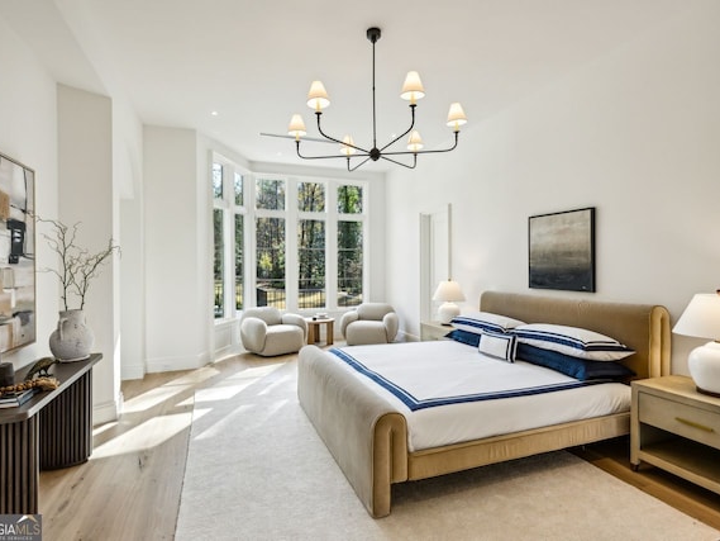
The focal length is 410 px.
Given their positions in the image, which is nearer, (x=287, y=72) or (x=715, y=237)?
(x=715, y=237)

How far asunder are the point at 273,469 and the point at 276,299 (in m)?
4.51

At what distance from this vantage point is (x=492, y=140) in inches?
181

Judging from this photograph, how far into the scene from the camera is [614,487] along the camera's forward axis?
243 centimetres

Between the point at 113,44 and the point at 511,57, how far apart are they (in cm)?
314

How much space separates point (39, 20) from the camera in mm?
2429

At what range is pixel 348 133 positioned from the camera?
5230 millimetres

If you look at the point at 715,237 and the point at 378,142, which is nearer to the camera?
the point at 715,237

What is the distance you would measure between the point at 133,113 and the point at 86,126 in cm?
124

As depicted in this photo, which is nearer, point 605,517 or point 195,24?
point 605,517

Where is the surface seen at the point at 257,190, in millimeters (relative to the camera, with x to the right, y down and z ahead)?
(-1750, -1365, 6974)

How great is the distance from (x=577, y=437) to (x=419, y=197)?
4319mm

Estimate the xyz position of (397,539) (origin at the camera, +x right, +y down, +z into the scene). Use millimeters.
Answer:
(188, 1318, 1988)

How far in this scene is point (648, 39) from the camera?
2933mm

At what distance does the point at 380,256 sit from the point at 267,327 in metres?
2.55

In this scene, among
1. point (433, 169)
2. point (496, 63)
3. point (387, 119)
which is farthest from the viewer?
point (433, 169)

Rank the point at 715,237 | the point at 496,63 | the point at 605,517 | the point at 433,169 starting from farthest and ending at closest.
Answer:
1. the point at 433,169
2. the point at 496,63
3. the point at 715,237
4. the point at 605,517

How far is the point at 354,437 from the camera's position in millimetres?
2360

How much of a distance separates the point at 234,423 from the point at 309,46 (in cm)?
314

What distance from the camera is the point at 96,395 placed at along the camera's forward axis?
3.54 metres

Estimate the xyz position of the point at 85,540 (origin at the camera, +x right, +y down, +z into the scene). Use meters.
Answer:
(-1.36, 1.34, 2.04)

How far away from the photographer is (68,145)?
333cm

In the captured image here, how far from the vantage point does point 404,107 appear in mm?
4320
